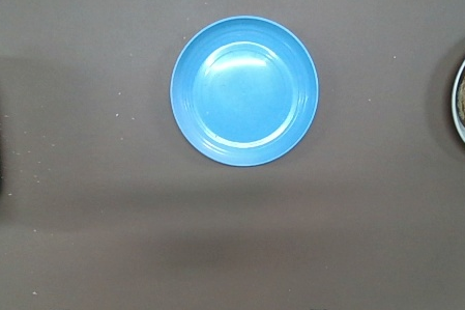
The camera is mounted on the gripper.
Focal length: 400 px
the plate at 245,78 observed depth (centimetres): 55
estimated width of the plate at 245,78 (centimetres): 20
